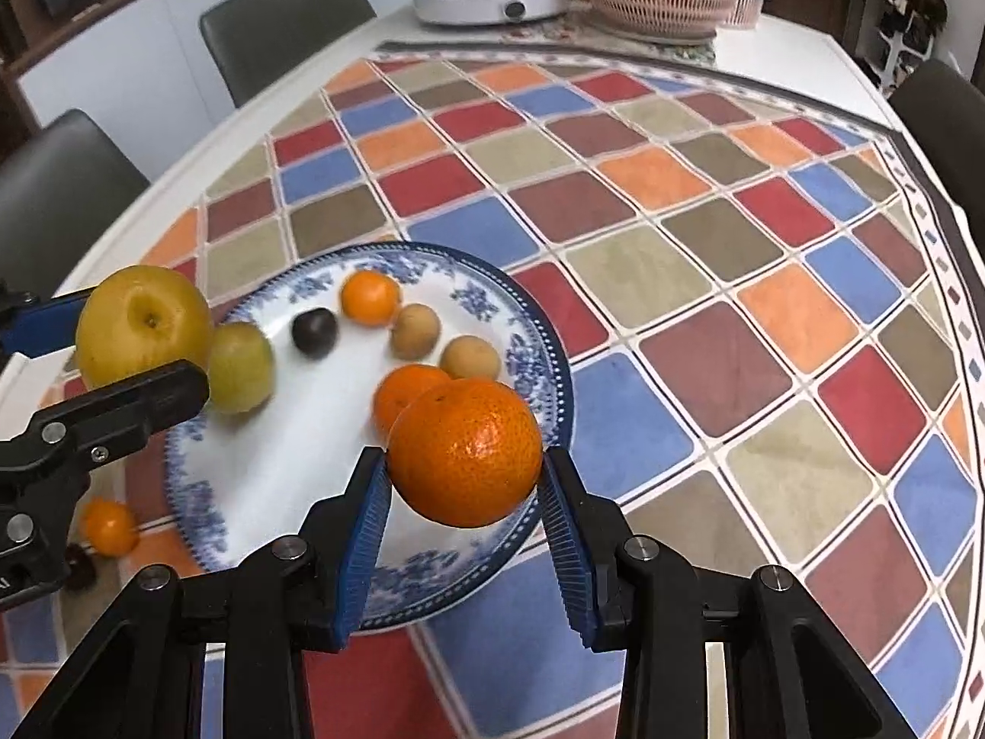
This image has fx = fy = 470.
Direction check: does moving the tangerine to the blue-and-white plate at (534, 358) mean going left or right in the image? Right
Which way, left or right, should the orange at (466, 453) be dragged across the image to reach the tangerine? Left
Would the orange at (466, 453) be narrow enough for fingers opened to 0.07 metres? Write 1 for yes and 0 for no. 1
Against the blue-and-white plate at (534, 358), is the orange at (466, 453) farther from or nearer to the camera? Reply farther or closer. Closer
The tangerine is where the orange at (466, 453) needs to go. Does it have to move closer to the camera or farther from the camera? Farther
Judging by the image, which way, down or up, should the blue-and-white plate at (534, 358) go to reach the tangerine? Down
